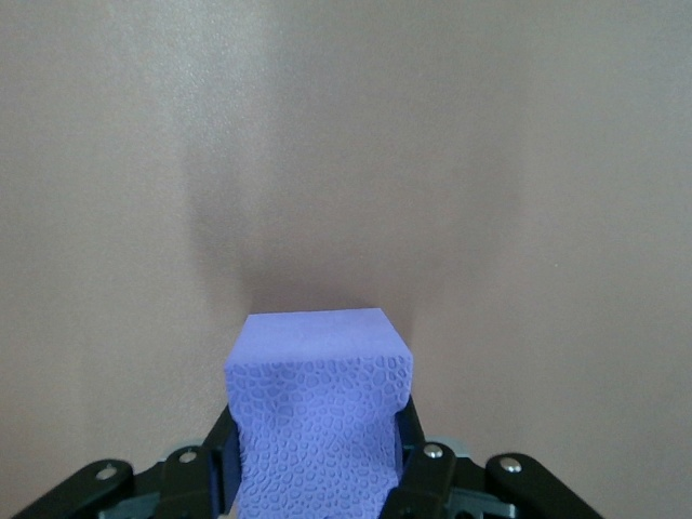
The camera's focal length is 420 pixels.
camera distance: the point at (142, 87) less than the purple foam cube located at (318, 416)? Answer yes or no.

no

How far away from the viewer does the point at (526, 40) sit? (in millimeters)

182 mm

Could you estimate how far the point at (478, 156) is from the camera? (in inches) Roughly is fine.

7 in

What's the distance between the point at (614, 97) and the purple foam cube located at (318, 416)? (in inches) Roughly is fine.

7 in

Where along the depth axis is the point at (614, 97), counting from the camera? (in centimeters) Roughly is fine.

19 cm

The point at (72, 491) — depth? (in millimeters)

98 mm

